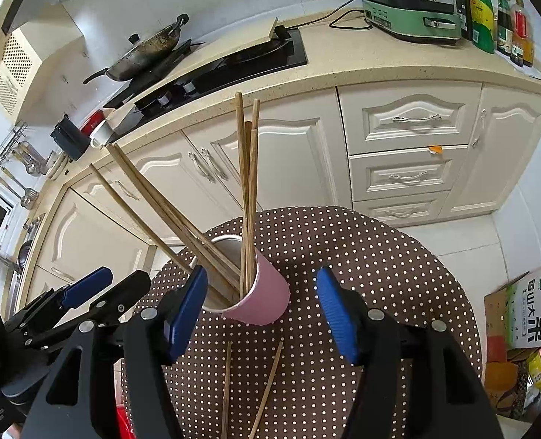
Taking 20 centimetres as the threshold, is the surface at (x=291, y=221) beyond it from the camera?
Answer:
Yep.
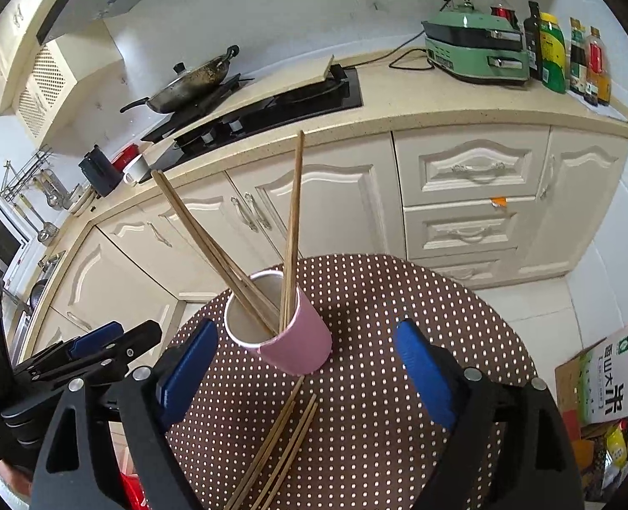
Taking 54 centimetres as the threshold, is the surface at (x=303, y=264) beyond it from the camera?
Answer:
Nope.
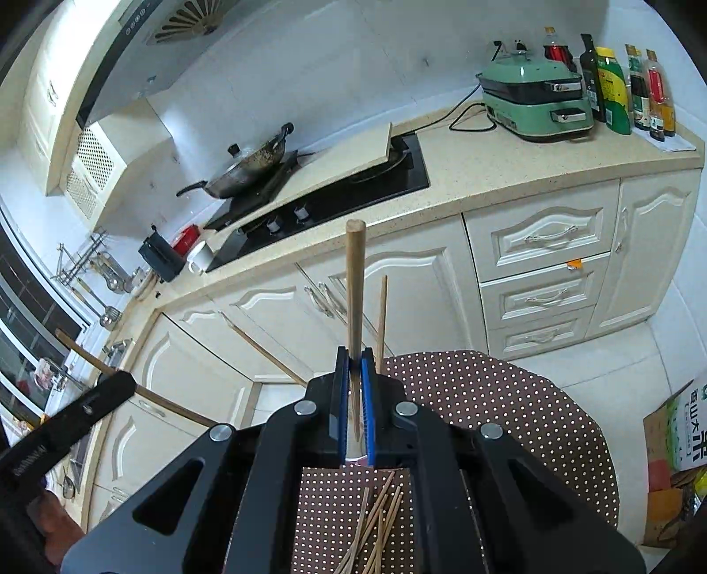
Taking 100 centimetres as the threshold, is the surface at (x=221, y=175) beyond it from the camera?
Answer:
Nope.
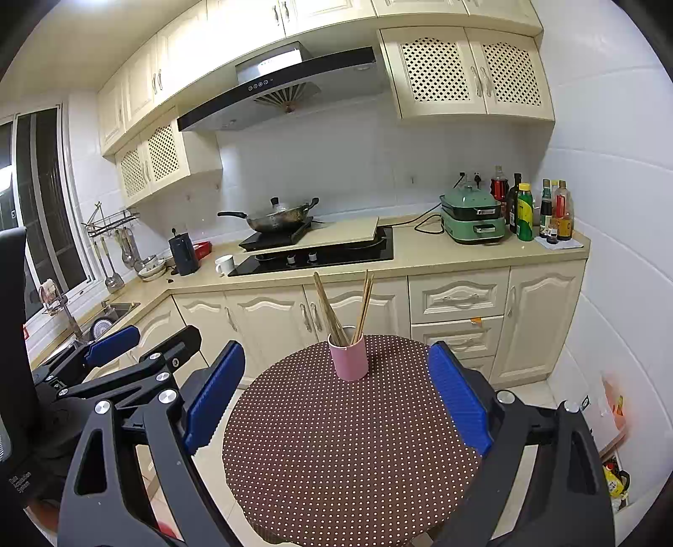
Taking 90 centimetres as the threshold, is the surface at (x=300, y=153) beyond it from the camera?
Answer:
Yep.
